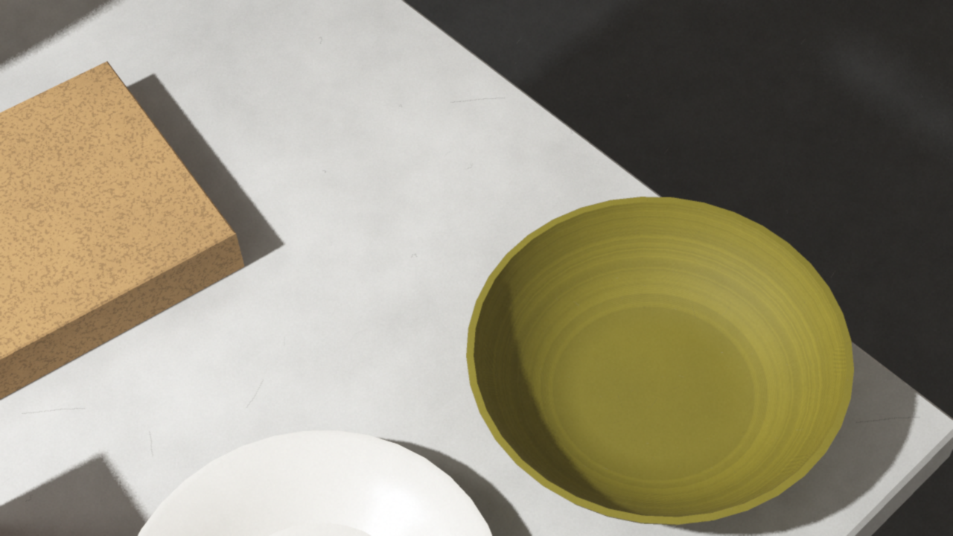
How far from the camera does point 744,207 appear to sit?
5.652 feet

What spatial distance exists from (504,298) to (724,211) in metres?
0.101

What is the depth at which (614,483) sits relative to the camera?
0.617 meters

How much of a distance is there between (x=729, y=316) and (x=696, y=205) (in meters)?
0.049

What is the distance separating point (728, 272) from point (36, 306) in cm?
29.4

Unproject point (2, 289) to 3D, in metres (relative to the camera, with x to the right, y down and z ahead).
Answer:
(-0.201, 0.009, 0.658)

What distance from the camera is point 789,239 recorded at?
1.696m

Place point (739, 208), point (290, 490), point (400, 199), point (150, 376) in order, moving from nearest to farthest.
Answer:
1. point (290, 490)
2. point (150, 376)
3. point (400, 199)
4. point (739, 208)

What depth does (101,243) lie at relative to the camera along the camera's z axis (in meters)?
0.671

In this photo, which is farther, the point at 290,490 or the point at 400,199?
the point at 400,199

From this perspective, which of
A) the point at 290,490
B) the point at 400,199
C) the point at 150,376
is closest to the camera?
the point at 290,490

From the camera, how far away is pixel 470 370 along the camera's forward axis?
61.6 cm

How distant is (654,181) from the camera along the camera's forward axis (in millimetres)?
1748

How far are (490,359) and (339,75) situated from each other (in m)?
0.196

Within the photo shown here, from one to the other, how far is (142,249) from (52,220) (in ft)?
0.147

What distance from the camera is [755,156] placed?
1.764 meters

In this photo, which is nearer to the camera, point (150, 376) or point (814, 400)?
point (814, 400)

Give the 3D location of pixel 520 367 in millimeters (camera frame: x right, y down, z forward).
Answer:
(18, 41, 644)

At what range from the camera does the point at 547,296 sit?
0.661m

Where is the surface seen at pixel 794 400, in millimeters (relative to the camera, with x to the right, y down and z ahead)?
(129, 54, 630)

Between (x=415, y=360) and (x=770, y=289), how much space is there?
15.4 centimetres

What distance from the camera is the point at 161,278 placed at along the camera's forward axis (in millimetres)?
664
